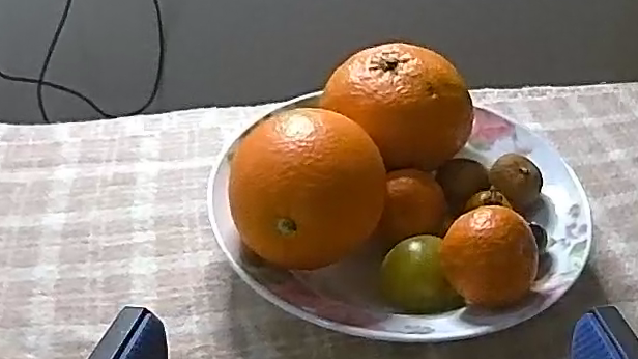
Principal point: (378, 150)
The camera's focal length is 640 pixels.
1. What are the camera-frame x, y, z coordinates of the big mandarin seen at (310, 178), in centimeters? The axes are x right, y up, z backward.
[-2.2, -1.2, -22.9]
